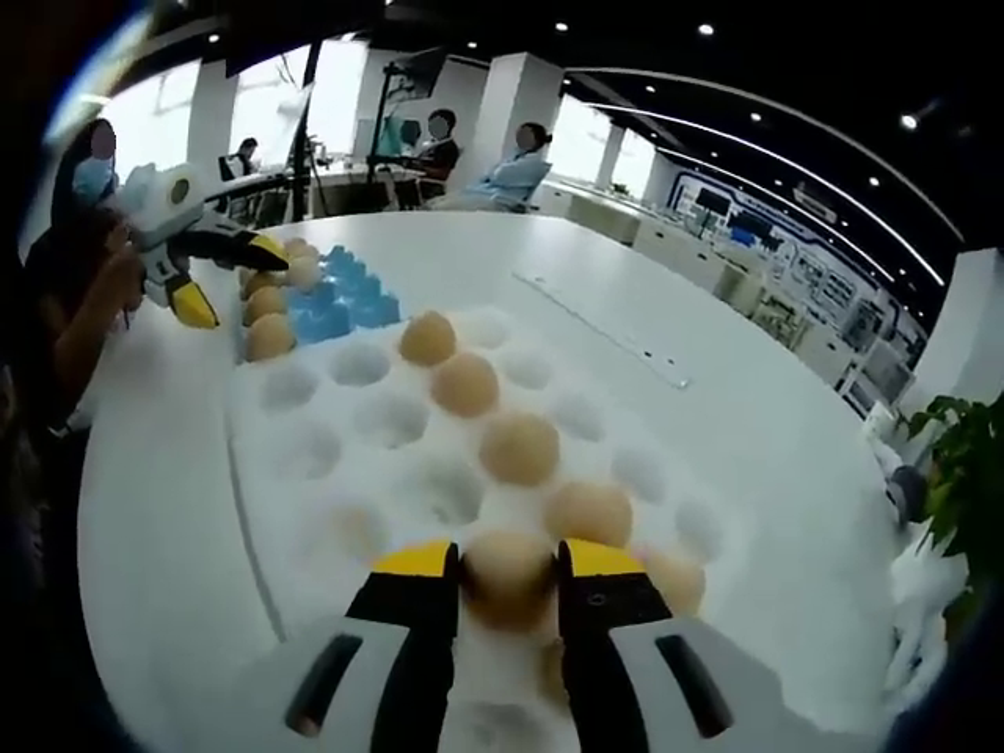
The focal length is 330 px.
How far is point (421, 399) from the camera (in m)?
0.193
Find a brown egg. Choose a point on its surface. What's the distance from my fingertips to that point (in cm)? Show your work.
Where the fingertips would meet: pixel (536, 523), depth: about 12.8 cm
Brown egg: pixel (521, 454), depth: about 15.9 cm
Ahead = object depth - fingertip depth = 15.9 - 12.8 = 3.1 cm
Right of the fingertips: about -0.5 cm
Down from the fingertips: about -2.3 cm
Distance = sqrt(ahead^2 + right^2 + down^2) = sqrt(3.1^2 + (-0.5)^2 + (-2.3)^2) = 3.9 cm
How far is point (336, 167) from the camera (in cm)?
196.2
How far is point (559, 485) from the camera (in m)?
0.162
